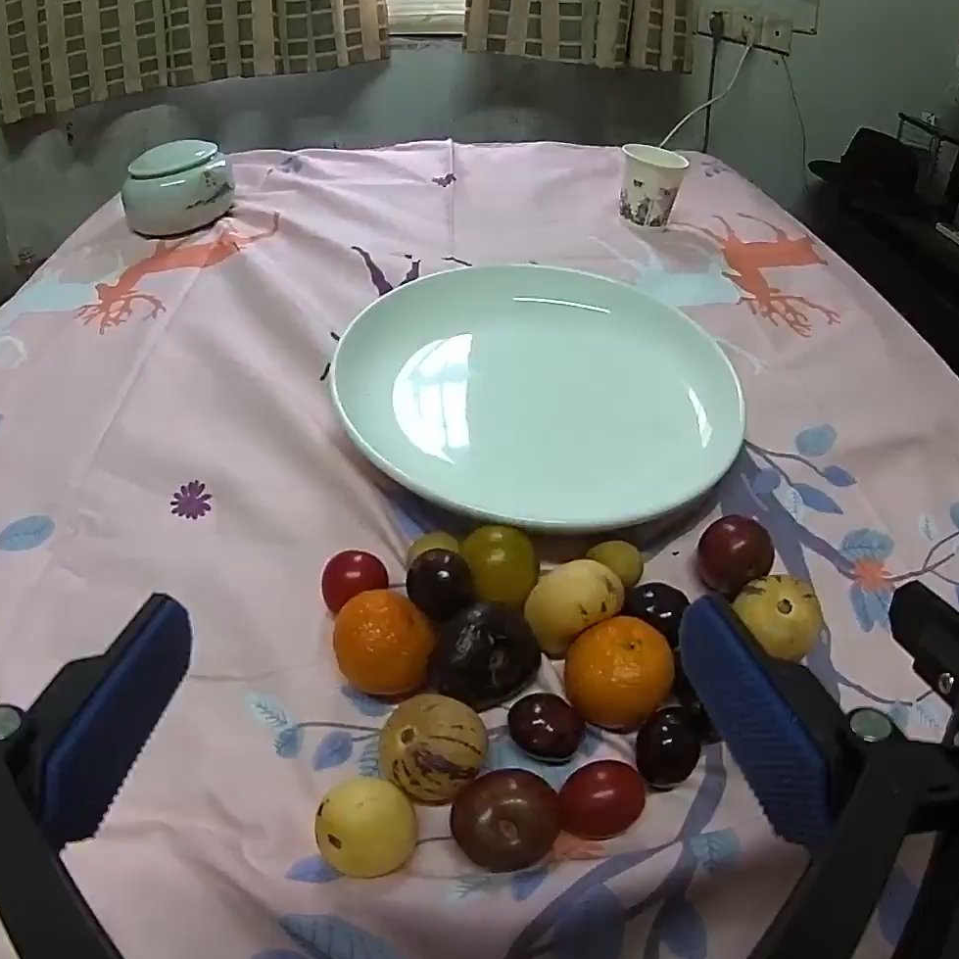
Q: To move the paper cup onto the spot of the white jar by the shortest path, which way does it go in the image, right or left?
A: left
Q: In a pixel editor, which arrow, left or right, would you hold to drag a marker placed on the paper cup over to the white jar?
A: left
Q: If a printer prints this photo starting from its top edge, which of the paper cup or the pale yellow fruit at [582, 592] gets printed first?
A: the paper cup
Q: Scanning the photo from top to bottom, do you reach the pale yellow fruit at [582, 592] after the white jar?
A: yes
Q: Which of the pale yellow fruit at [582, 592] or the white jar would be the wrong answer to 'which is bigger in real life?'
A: the pale yellow fruit
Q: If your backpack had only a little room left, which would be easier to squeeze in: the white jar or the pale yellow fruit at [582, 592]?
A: the pale yellow fruit
